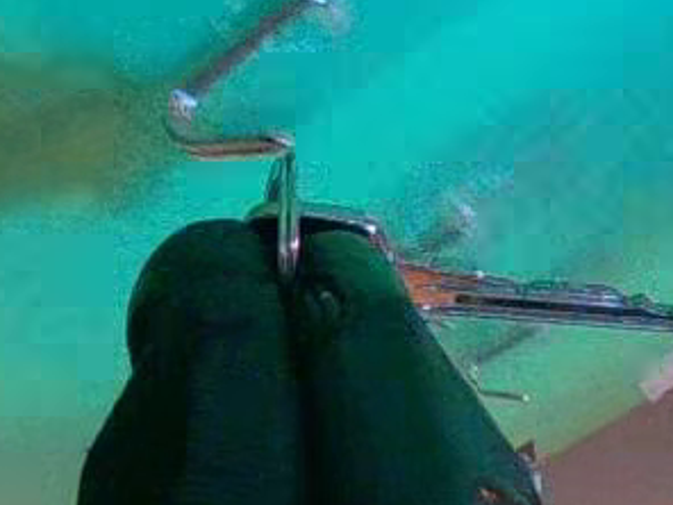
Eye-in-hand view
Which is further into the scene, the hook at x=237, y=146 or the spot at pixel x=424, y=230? My answer is the spot at pixel x=424, y=230.
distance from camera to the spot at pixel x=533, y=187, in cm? 19.4 centimeters.
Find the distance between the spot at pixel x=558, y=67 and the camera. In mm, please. Close to 156 millimeters.
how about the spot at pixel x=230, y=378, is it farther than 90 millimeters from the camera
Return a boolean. False
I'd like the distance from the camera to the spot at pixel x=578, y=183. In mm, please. The spot at pixel x=578, y=183 sits about 206 millimeters away.
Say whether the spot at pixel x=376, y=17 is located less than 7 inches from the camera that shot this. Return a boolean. True
